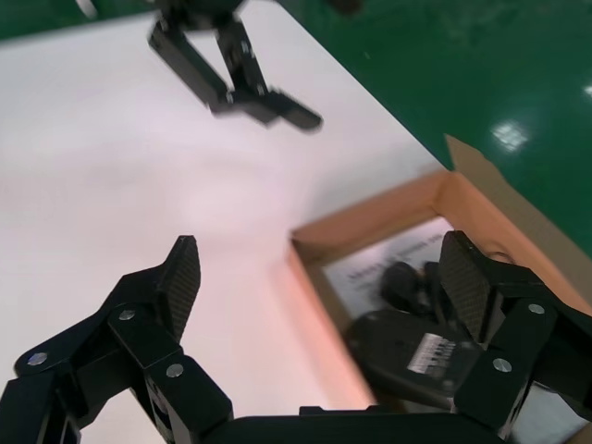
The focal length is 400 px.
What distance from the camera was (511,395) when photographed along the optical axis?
74 millimetres

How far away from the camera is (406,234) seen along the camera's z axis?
41.0cm

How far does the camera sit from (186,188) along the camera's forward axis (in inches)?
17.83

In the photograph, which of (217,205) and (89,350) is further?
(217,205)

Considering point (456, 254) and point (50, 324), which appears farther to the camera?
point (50, 324)

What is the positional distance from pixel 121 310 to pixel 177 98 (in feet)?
1.605

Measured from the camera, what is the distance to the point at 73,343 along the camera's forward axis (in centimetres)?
9.3

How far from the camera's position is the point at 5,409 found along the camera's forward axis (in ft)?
0.242

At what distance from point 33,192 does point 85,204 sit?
0.060m

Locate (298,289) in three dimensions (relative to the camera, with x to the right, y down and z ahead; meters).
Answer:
(0.002, 0.064, 0.381)

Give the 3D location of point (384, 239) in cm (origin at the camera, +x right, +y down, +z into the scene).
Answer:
(8.9, 1.7, 40.7)

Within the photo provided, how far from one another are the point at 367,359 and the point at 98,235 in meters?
0.293

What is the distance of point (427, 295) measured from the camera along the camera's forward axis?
34.3 centimetres

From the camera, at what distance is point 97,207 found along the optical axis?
0.431 meters

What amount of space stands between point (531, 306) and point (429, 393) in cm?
20.1

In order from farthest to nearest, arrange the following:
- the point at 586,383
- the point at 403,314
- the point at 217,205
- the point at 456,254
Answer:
the point at 217,205 → the point at 403,314 → the point at 456,254 → the point at 586,383

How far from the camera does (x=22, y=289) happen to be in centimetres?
37.2
